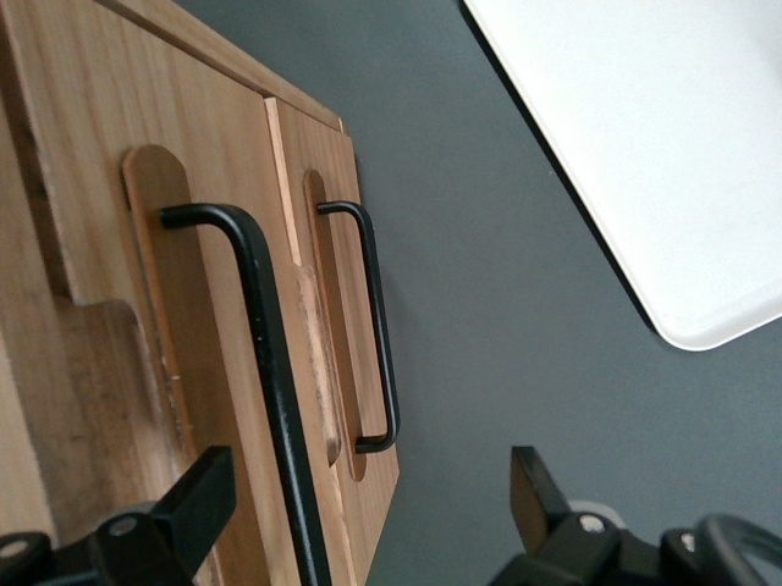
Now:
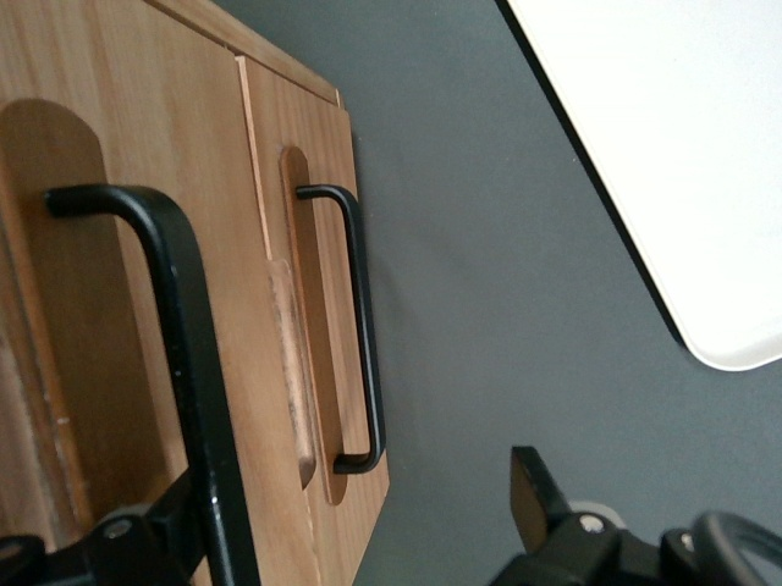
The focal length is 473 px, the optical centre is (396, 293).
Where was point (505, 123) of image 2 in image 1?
[488, 142]
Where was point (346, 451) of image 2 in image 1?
[364, 434]
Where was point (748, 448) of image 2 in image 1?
[717, 420]
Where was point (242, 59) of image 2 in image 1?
[273, 100]
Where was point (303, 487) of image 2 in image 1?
[330, 464]
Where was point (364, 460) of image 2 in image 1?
[382, 440]
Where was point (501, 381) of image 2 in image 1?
[496, 372]
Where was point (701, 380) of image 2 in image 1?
[672, 361]
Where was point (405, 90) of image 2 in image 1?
[399, 117]
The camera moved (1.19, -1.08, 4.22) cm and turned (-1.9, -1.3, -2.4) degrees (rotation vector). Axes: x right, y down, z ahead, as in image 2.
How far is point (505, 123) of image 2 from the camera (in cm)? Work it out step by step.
In image 1: (488, 142)
Lens distortion: small
With the camera's turn undone = (488, 142) rotated by (1.9, 1.3, 2.4) degrees = (507, 128)
Shift in y = 128 - 123 = 5 px, too small to triangulate
Estimated depth ≈ 34.5 cm
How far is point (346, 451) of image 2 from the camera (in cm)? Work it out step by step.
In image 1: (364, 434)
Lens distortion: small
With the camera's turn undone = (364, 434) rotated by (1.9, 1.3, 2.4) degrees = (370, 416)
Shift in y = 416 - 451 = -35 px
Pixels from centre = 416 - 293 = 123 px
Depth = (focal length × move down - pixels from centre × move ahead) / shift = (473 × (-1.08) - 123 × 4.22) / (-35) = (-510.84 - 519.06) / (-35) = -1029.9 / (-35) = 29.4 cm
